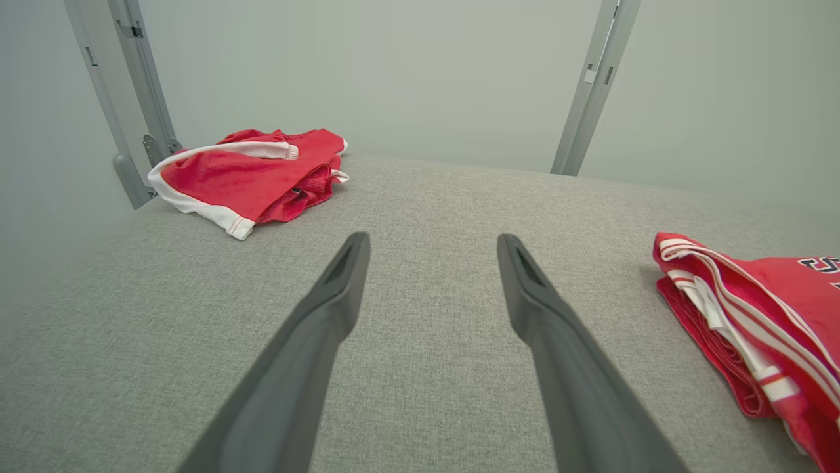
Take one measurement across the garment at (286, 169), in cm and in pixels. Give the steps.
Physical size ~ 22.9 cm
Edge pixels: (177, 208), (346, 148)
Size in pixels = sqrt((346 - 177)**2 + (208 - 148)**2) = 179 px
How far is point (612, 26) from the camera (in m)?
0.63
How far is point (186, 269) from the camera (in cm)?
25.7
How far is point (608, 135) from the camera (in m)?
0.74
